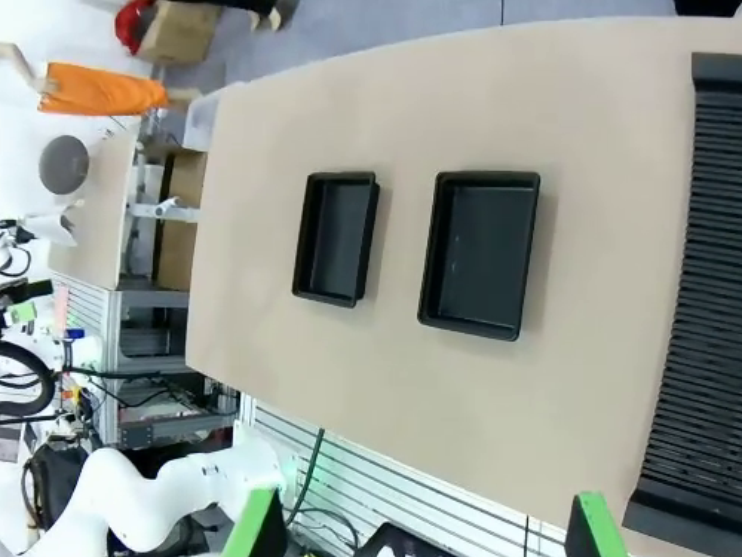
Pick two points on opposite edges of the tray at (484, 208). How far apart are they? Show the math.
Real size ≈ 19.1 cm
Edges: (467, 333), (488, 173)
Size in the image = √((488 − 467)² + (333 − 173)²) = 161 px
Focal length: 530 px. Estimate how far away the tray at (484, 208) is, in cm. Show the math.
Depth = focal length × real size / size in the image = 530 × 19.1 / 161 = 62.9 cm
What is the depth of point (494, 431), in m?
0.630
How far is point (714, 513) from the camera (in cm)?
45.0
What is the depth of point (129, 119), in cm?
286.0
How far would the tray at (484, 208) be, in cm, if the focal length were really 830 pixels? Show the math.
Depth = focal length × real size / size in the image = 830 × 19.1 / 161 = 98.5 cm
